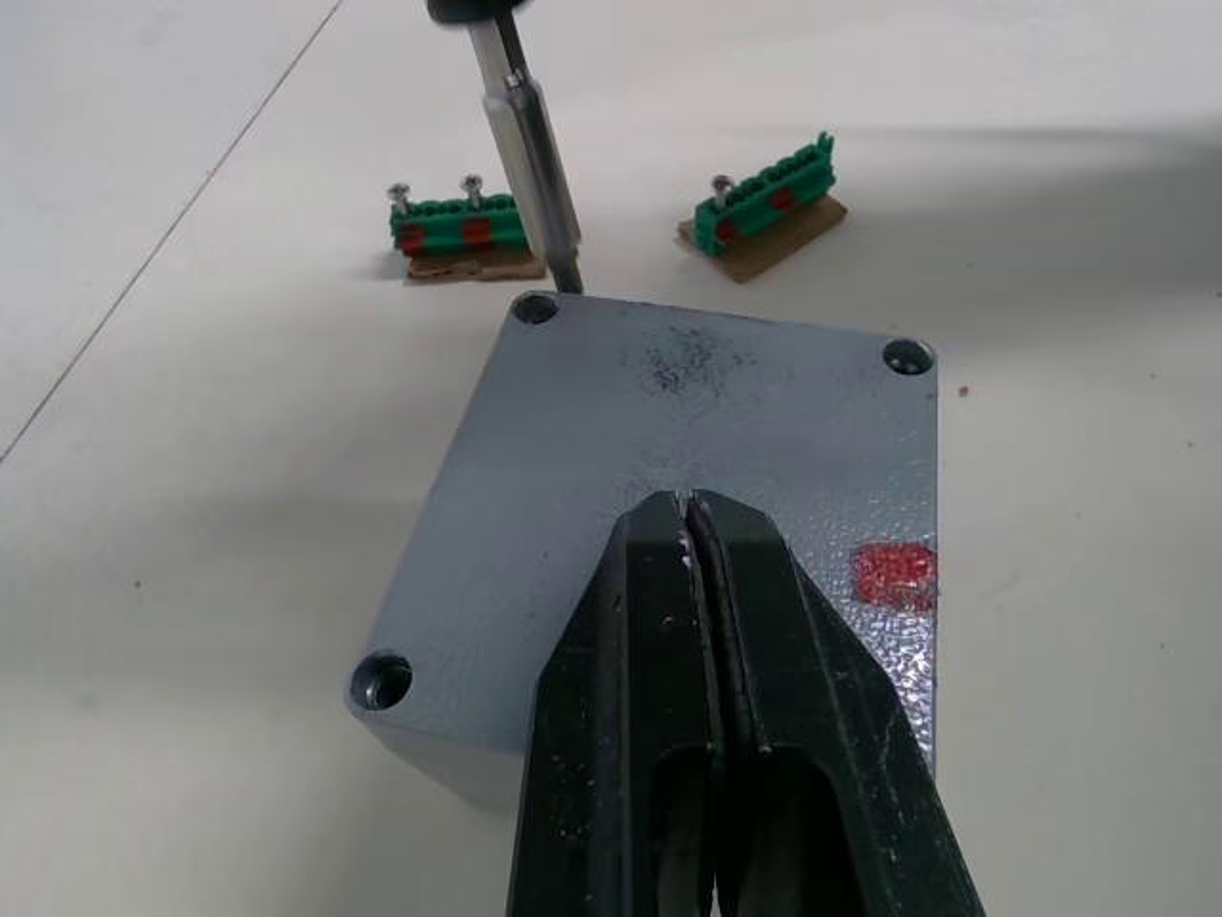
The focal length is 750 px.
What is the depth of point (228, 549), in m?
0.174
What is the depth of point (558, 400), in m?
0.117
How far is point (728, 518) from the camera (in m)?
0.095
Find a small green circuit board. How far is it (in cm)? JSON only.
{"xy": [799, 180], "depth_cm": 21.5}
